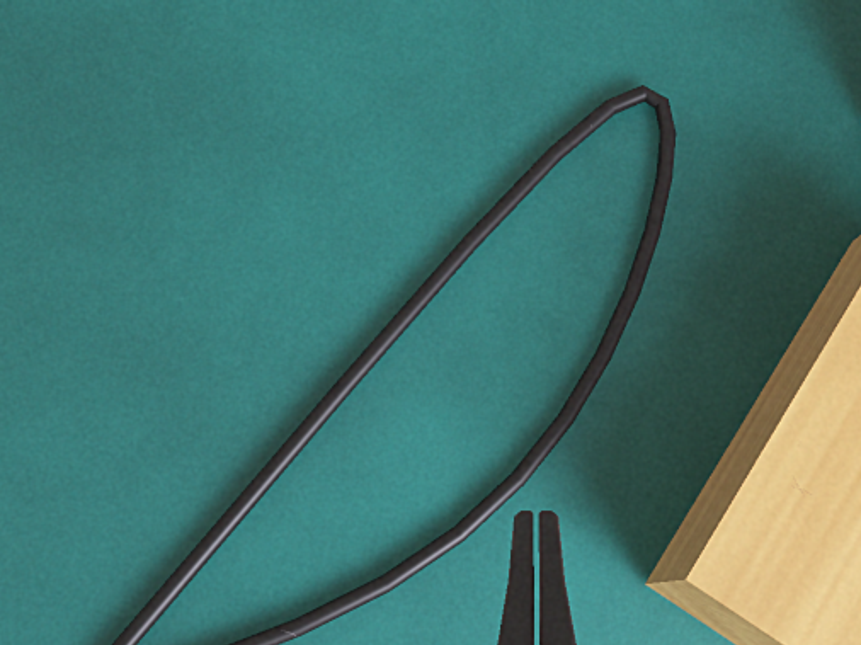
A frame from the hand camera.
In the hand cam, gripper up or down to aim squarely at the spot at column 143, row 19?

Looks like up.

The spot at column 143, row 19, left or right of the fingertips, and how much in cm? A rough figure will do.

About 8 cm to the left.

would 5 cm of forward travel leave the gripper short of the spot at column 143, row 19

yes

